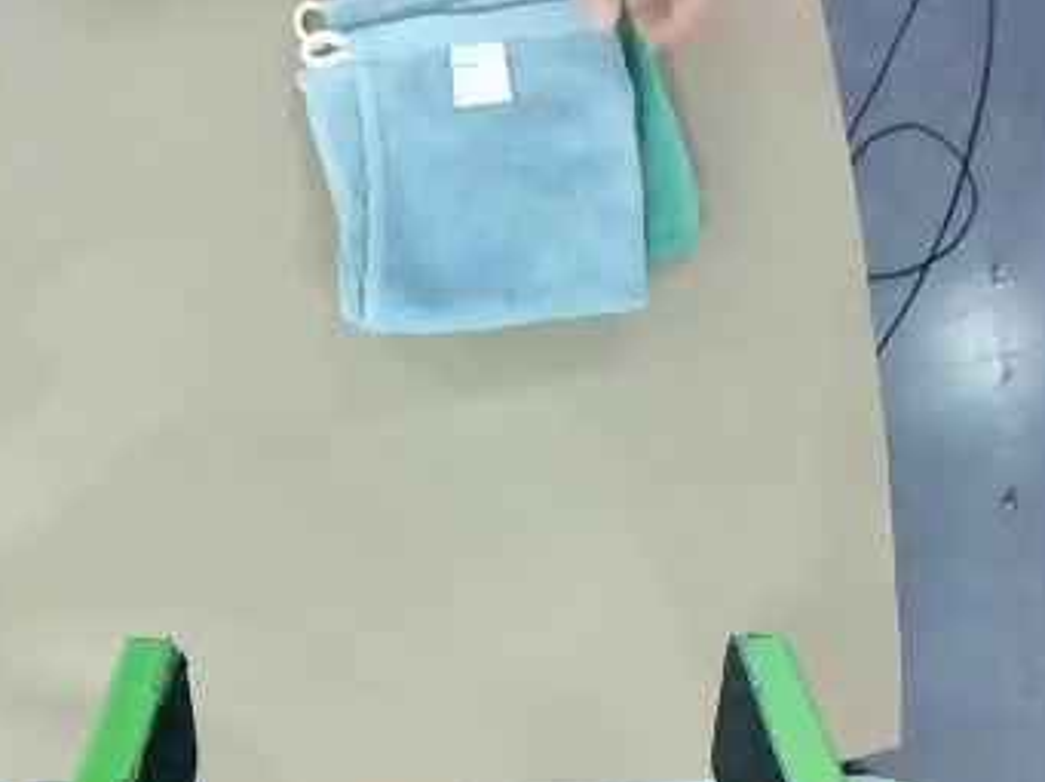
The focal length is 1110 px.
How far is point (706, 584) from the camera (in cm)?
65.8
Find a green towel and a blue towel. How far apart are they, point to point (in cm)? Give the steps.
Green towel: pixel (660, 139), depth ~ 58.3 cm
Blue towel: pixel (470, 102), depth ~ 59.9 cm
Difference across the image ~ 10.6 cm
Depth difference = 59.9 - 58.3 = 1.6 cm
Total distance = sqrt(difference across the image**2 + depth difference**2) = sqrt(10.6**2 + 1.6**2) = 10.7 cm
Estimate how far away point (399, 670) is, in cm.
70.9
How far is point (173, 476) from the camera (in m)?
0.71
